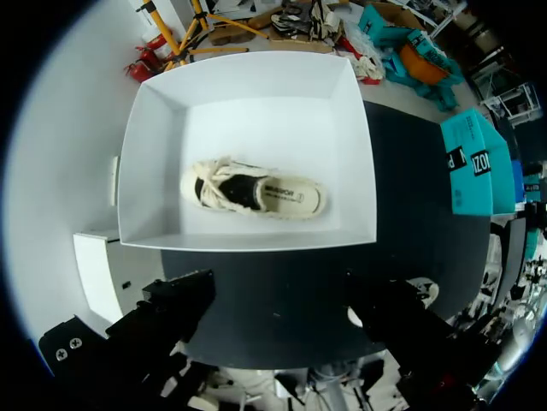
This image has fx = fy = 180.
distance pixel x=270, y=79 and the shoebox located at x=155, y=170 approx. 289 millimetres
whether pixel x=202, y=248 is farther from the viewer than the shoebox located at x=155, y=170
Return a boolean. false
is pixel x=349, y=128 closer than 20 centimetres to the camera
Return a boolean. false
